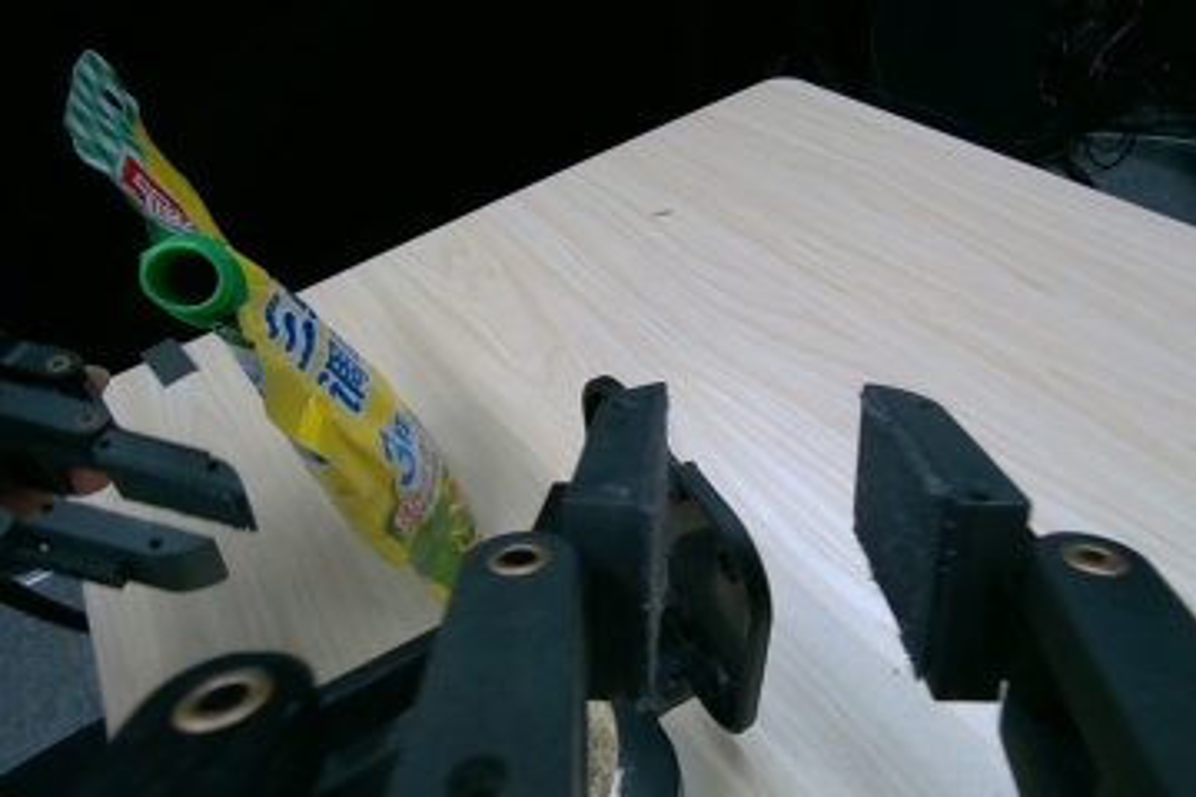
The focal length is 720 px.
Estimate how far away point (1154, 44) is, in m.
1.70
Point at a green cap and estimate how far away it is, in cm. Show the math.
Location: (194, 277)
Edge pixels: (165, 306), (223, 247)
Size in pixels = √((223 − 165)² + (306 − 247)²) = 83 px
Real size ≈ 1.9 cm
Distance from the camera = focal length × real size / size in pixels = 720 × 1.9 / 83 = 16.5 cm
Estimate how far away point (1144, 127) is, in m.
1.66
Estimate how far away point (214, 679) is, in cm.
5.6
